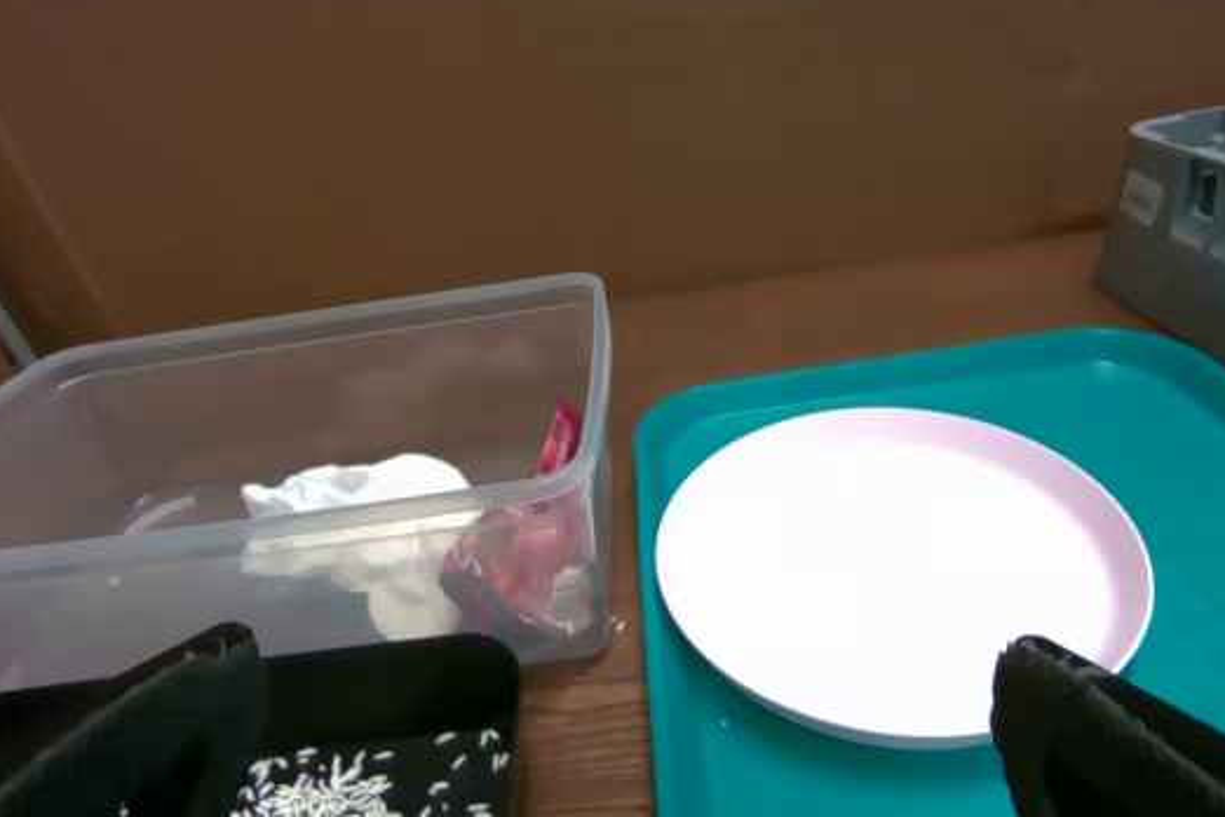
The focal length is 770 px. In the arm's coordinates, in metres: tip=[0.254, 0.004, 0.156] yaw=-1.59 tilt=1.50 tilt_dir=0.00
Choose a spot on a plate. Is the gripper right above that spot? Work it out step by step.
Plate: pixel (904, 569)
Spot straight below the gripper: below the picture
Error right in the picture ≈ 0.091 m
Error up in the picture ≈ 0.172 m
Picture right, in the arm's axes = (cos(yaw), sin(yaw)) = (cos(-1.59), sin(-1.59)) = (-0.019, -1.000)
Picture up, in the arm's axes = (-sin(yaw), cos(yaw)) = (1.000, -0.019)
Move = error right × picture right + error up × picture up = 0.091 × (-0.019, -1.000) + 0.172 × (1.000, -0.019) = (0.170, -0.094) m
Goal = tip + move = (0.254, 0.004) + (0.170, -0.094) = (0.424, -0.090) m
Length of the move = √(0.170² + (-0.094)²) = 0.194 m
Lined up (within 0.02 m)? 0.194 ≥ 0.02, so no
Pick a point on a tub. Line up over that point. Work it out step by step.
Tub: pixel (165, 407)
Spot straight below the gripper: below the picture
Error right in the picture ≈ -0.284 m
Error up in the picture ≈ 0.300 m
Picture right, in the arm's axes = (cos(yaw), sin(yaw)) = (cos(-1.59), sin(-1.59)) = (-0.019, -1.000)
Picture up, in the arm's axes = (-sin(yaw), cos(yaw)) = (1.000, -0.019)
Move = error right × picture right + error up × picture up = -0.284 × (-0.019, -1.000) + 0.300 × (1.000, -0.019) = (0.305, 0.278) m
Goal = tip + move = (0.254, 0.004) + (0.305, 0.278) = (0.559, 0.282) m
Length of the move = √(0.305² + 0.278²) = 0.413 m
Lined up to begin with (within 0.02 m)? 0.413 ≥ 0.02, so no
